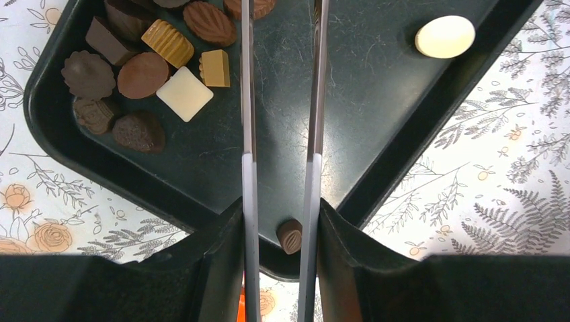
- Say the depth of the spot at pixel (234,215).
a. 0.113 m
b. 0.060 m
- a. 0.113 m
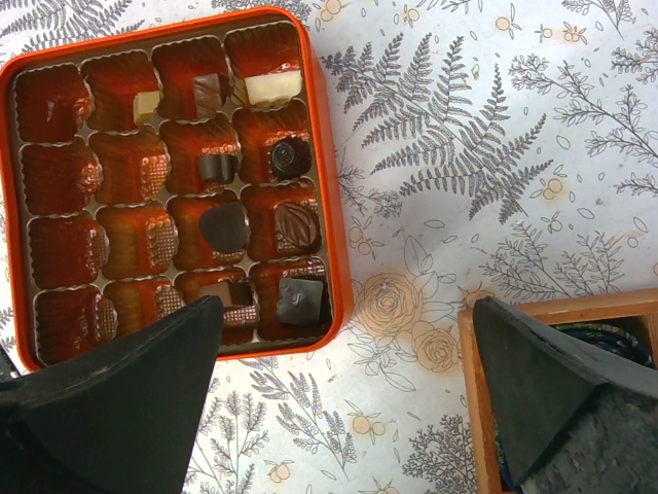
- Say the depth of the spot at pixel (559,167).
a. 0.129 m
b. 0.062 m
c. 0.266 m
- c. 0.266 m
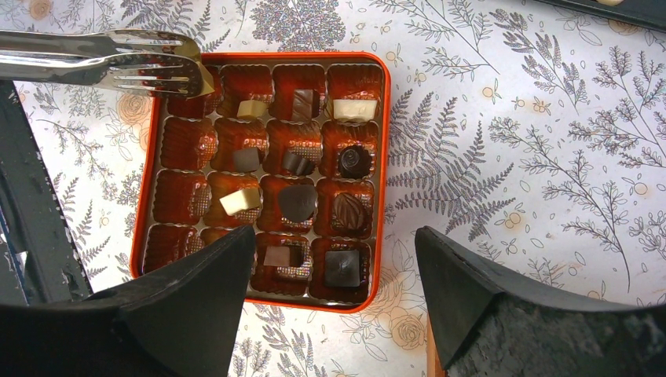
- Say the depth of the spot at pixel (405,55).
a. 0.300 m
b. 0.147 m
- a. 0.300 m
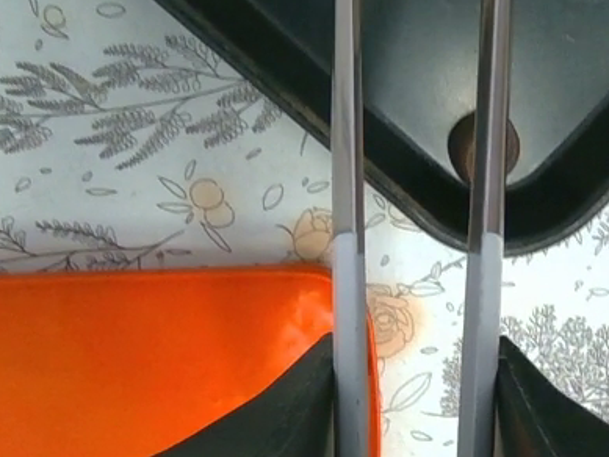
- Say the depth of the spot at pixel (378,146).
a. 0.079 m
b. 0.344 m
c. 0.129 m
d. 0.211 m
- d. 0.211 m
